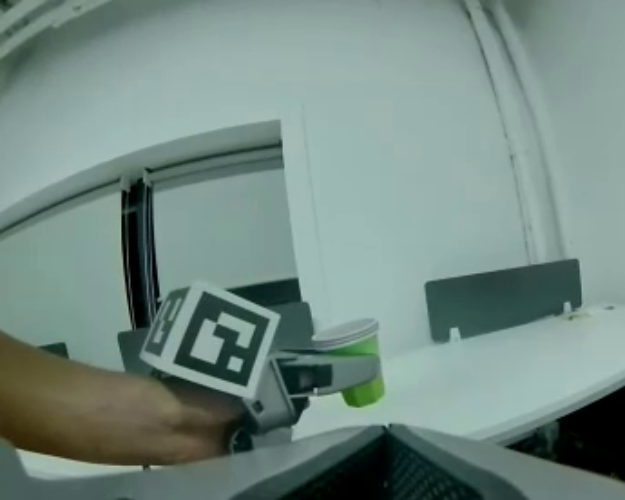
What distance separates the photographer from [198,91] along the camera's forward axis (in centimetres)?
124.1

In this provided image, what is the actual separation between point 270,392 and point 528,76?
6.054 feet

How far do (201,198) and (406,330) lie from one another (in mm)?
1114

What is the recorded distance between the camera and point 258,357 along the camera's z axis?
0.187 m

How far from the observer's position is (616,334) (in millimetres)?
493

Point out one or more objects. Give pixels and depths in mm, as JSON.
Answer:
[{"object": "cups", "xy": [365, 395], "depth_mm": 244}]

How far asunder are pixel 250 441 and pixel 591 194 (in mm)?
1571

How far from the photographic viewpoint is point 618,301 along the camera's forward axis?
2.436 ft

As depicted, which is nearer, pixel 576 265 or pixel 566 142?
pixel 576 265

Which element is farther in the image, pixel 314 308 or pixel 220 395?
pixel 314 308

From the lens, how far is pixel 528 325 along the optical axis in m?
0.865

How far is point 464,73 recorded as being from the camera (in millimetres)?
1203

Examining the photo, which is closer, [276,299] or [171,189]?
[276,299]

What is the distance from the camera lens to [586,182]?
90.7 cm

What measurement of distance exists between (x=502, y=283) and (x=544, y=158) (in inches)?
30.14

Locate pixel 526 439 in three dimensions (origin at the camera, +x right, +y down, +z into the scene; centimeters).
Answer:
(103.5, 95.4, 90.5)

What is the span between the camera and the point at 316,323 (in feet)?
3.424

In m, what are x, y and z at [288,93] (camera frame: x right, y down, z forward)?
(-0.129, -0.700, 1.210)
